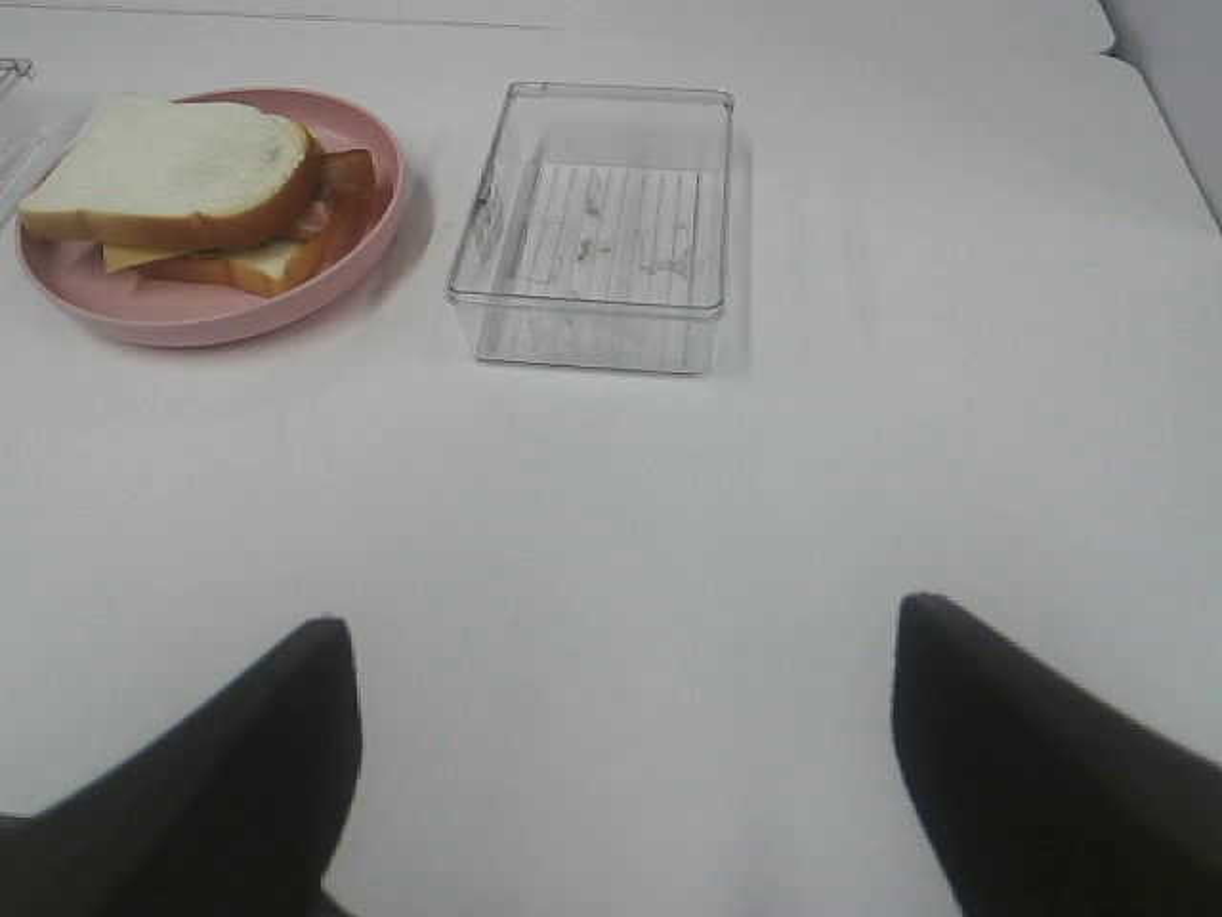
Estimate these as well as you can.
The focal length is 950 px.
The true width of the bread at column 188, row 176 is 13.2 centimetres.
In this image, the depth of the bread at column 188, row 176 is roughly 49.7 centimetres.
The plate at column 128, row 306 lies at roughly 50.6 centimetres from the camera.
